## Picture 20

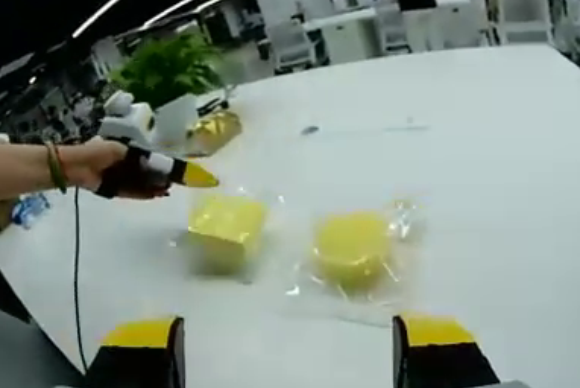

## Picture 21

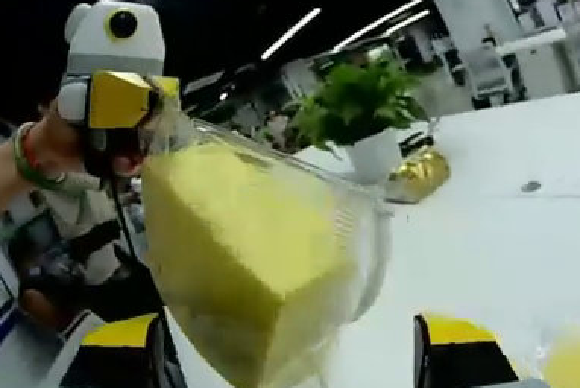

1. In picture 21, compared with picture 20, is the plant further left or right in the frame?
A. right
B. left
A
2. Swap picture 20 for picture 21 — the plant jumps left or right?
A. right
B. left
A
